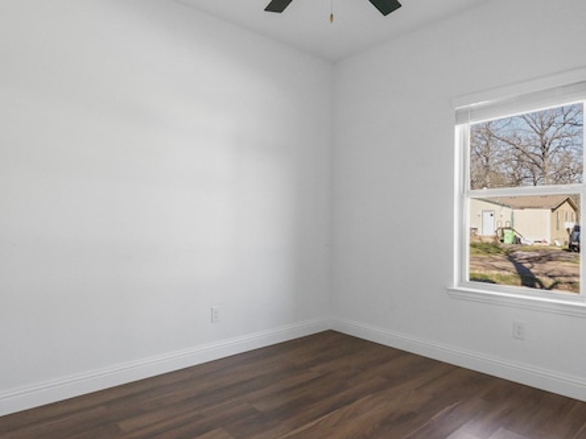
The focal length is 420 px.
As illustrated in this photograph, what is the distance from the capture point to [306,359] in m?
3.42

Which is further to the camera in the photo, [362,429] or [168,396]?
[168,396]

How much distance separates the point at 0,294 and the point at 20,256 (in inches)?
9.2

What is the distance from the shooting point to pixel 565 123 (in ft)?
9.06

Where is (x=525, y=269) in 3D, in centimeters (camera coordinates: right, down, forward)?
(172, 37, 297)

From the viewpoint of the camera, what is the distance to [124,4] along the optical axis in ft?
9.85

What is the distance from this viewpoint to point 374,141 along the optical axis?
3.92m

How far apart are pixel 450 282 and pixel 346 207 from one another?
1.32 meters

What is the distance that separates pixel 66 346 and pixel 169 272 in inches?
31.2

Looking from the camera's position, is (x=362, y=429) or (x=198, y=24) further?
(x=198, y=24)

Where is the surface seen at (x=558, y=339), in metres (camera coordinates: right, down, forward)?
(1.77, 0.80, 2.68)

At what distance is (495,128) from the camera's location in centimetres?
317

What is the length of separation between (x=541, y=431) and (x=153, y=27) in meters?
3.60

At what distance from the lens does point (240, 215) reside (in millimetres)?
3636

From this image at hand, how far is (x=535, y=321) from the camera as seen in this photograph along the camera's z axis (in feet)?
9.17

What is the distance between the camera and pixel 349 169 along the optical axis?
4171 mm

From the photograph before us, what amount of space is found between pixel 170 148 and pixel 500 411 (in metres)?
2.85

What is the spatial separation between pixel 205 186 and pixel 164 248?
585 millimetres

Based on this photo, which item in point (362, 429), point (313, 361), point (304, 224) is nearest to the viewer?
point (362, 429)

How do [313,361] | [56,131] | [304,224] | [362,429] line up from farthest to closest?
[304,224] → [313,361] → [56,131] → [362,429]

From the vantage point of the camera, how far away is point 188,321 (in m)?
3.31

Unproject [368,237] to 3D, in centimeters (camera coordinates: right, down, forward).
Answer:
(73, 18, 397)

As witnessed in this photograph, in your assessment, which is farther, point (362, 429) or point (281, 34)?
point (281, 34)
